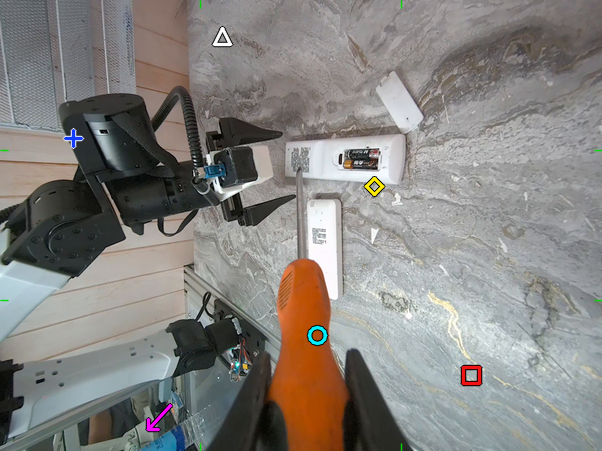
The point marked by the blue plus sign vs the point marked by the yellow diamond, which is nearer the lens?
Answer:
In the comparison between the point marked by the blue plus sign and the point marked by the yellow diamond, the closer to the camera is the point marked by the blue plus sign.
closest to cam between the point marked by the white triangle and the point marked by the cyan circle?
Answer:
Comparing the point marked by the white triangle with the point marked by the cyan circle, the nearer to the camera is the point marked by the cyan circle.
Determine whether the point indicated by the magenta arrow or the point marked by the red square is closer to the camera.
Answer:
Between the point marked by the red square and the point indicated by the magenta arrow, the nearer to the camera turns out to be the point marked by the red square.
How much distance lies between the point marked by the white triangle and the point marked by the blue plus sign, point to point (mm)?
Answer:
The point marked by the blue plus sign lies at a distance from the point marked by the white triangle of about 407 millimetres.
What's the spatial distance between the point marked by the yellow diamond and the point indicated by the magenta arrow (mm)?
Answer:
Taking depth into account, the point marked by the yellow diamond and the point indicated by the magenta arrow are 1480 millimetres apart.
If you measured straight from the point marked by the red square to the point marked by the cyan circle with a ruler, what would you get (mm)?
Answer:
Straight-line distance, the point marked by the red square to the point marked by the cyan circle: 253 millimetres.
